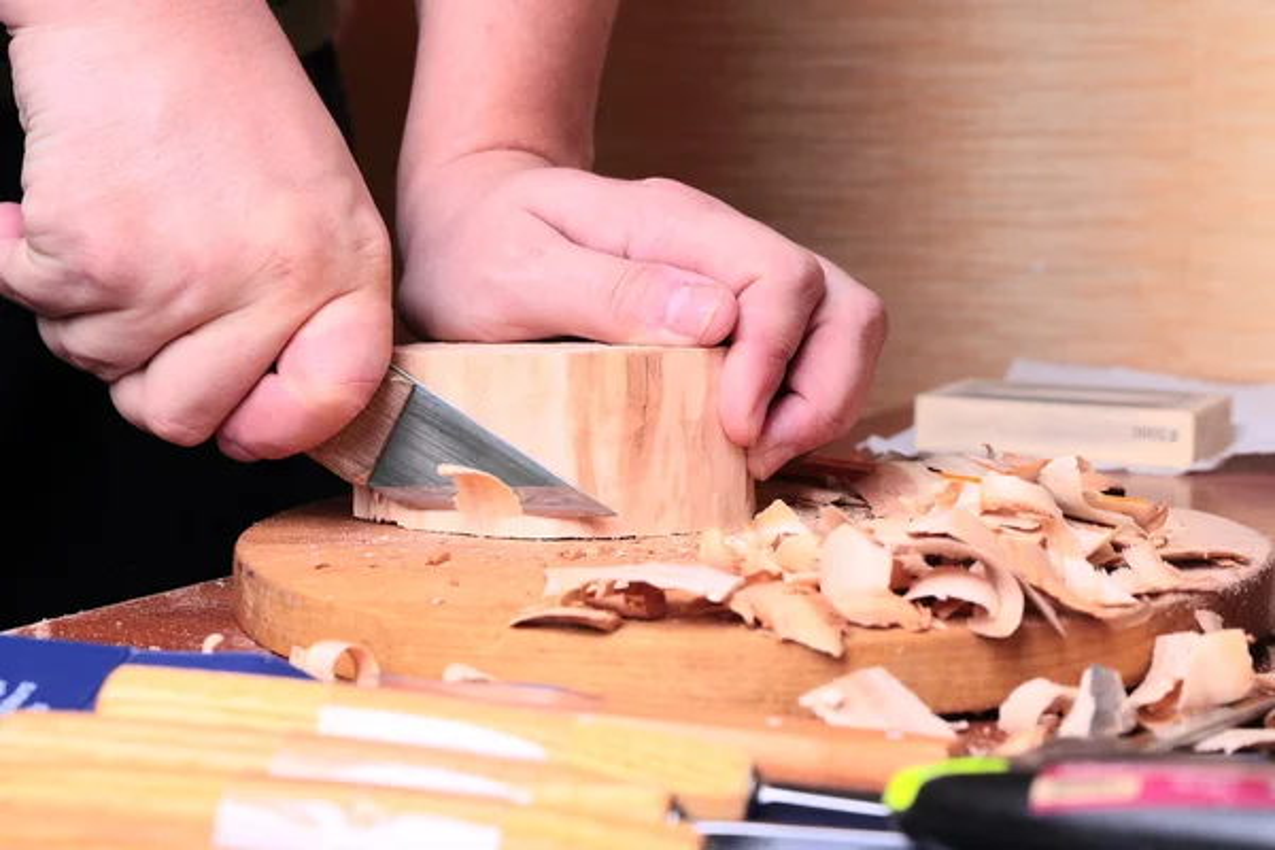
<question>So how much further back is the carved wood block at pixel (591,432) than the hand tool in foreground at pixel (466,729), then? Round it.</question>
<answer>That's about 17 cm.</answer>
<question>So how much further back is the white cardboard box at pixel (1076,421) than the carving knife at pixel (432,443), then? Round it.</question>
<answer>That's about 25 cm.</answer>
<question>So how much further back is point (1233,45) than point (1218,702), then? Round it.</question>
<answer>That's about 47 cm.</answer>
